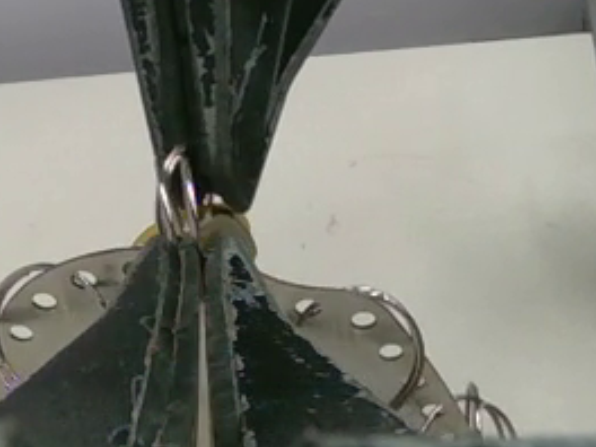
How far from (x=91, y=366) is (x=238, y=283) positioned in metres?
0.031

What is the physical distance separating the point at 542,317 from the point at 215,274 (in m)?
0.427

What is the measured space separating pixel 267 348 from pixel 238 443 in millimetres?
24

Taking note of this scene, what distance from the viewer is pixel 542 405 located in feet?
1.579

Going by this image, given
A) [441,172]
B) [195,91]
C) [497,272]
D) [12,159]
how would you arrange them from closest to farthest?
[195,91], [497,272], [441,172], [12,159]

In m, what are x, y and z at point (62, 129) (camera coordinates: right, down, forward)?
(-0.187, -0.074, 0.760)

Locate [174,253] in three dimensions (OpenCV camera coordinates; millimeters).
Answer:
(-17, 4, 131)

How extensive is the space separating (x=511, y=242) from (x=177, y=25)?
443 mm

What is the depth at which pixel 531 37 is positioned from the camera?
800mm

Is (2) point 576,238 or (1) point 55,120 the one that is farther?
(1) point 55,120

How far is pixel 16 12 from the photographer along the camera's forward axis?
84.2cm

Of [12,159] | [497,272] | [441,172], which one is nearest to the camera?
[497,272]

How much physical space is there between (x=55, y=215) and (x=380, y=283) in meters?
0.243

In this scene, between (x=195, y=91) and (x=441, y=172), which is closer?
(x=195, y=91)

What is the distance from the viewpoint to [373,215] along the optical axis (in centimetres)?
61.4

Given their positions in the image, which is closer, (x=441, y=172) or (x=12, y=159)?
(x=441, y=172)

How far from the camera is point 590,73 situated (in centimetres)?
69.0

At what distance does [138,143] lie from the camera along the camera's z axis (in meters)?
0.723

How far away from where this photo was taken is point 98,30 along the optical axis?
33.32 inches

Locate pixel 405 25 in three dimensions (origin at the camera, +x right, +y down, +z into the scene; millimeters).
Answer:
(87, -164, 809)

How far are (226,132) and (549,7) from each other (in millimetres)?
675

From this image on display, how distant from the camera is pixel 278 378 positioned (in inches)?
3.56

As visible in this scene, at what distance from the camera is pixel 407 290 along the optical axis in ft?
1.833
